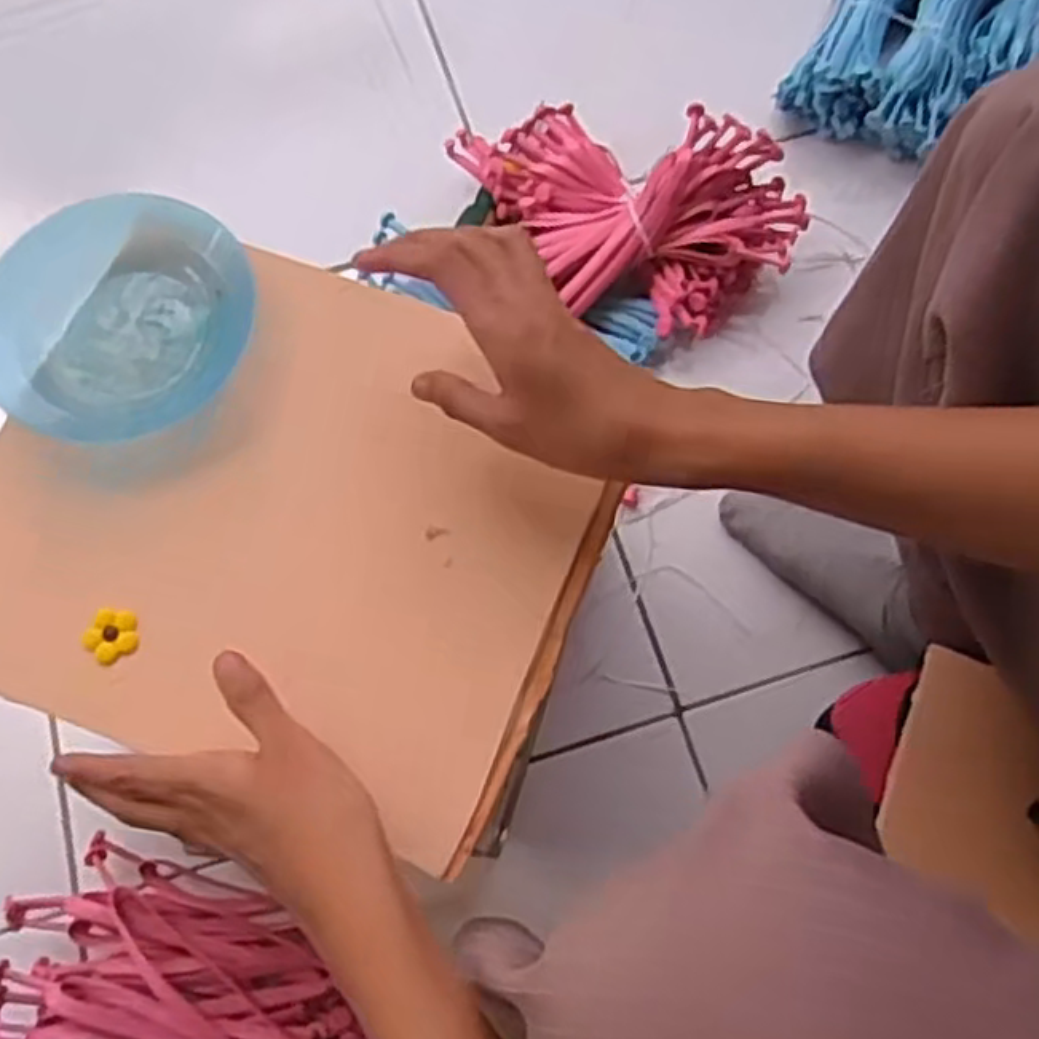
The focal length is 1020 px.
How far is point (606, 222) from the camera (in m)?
0.69
